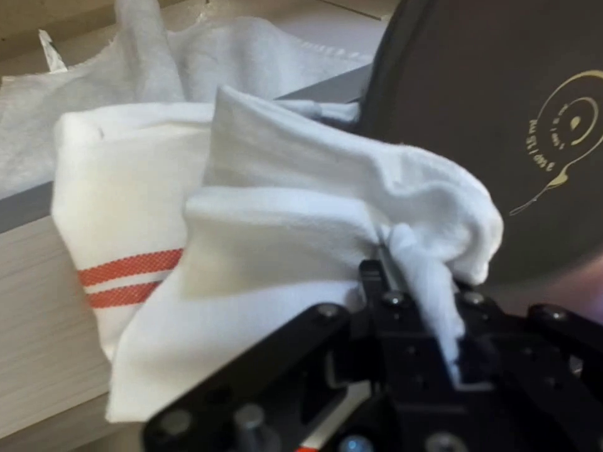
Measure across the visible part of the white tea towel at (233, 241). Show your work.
True size ~ 16.4 cm
Opposite edges: (79, 272), (487, 192)
Apparent size = sqrt((487 - 79)**2 + (272 - 192)**2) = 416 px
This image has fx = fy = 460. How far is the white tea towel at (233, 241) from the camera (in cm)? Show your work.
Distance = focal length * true size / apparent size = 460 * 16.4 / 416 = 18.1 cm
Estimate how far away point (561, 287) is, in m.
0.323
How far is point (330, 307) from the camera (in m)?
0.122
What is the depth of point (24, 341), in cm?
22.7
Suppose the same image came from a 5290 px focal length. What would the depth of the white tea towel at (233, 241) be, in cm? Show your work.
Distance = focal length * true size / apparent size = 5290 * 16.4 / 416 = 208.5 cm
